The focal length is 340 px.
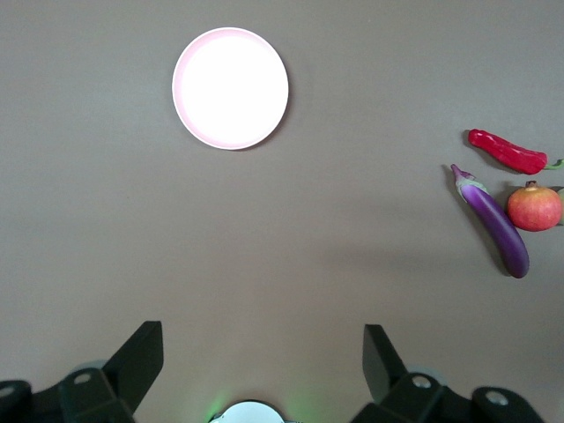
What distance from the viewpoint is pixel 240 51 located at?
0.582 meters

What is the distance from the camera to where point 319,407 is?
0.707 m

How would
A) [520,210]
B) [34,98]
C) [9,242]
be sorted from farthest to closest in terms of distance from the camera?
[9,242]
[34,98]
[520,210]

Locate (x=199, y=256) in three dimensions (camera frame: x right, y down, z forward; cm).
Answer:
(-16.4, 8.0, 66.0)

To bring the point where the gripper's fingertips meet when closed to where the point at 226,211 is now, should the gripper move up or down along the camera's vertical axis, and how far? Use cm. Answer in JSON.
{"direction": "up", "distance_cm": 7.0}

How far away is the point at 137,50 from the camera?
1.949ft

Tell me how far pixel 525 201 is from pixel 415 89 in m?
0.262

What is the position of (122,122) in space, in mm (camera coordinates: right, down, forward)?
(-296, -170, 618)

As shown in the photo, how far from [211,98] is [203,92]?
16 mm

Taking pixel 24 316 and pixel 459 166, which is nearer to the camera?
pixel 459 166

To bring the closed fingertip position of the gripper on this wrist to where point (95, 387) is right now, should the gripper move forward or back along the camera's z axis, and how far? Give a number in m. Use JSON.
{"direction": "back", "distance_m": 0.064}

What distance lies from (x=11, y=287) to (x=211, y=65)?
598 millimetres

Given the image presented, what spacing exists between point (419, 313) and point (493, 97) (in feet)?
1.360

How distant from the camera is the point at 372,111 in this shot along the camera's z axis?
59.8 cm

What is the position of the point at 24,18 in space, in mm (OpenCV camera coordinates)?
(-453, -342, 592)

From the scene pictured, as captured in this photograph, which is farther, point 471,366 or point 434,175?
point 471,366

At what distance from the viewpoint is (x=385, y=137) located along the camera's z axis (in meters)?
0.605

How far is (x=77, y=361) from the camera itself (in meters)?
0.714

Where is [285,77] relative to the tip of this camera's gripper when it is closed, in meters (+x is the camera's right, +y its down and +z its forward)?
(0.012, -0.292, 0.402)

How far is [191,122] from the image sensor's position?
0.598 meters

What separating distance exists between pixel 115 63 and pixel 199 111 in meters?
0.172

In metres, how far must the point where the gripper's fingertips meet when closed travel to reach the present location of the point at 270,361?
0.580

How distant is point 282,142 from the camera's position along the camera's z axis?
0.613m

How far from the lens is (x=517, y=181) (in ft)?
2.002

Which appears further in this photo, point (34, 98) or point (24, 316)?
point (24, 316)

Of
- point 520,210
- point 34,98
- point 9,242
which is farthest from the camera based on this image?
point 9,242

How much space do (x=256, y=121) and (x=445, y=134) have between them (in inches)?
13.14
